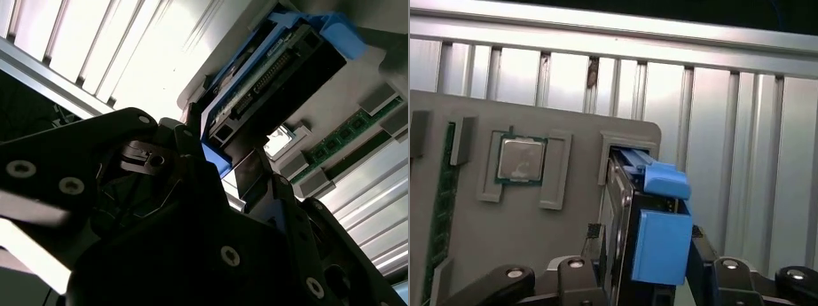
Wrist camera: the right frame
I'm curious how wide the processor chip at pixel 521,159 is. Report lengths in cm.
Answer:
3.2 cm
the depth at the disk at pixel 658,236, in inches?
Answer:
5.1 in
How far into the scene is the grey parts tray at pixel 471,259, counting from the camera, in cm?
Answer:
27.3 cm
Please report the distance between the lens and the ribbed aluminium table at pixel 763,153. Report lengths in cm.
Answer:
29.8 cm
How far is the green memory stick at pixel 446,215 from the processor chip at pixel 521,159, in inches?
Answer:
2.7 in
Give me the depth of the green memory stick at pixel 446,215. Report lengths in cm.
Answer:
26.2 cm
